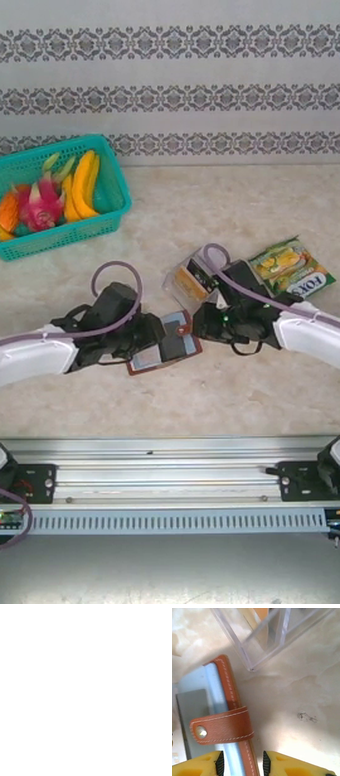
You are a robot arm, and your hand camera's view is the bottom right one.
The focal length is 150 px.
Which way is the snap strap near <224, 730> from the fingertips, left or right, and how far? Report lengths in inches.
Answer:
Left: 0.5 inches
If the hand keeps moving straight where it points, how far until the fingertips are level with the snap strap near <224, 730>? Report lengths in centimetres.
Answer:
About 1.6 centimetres
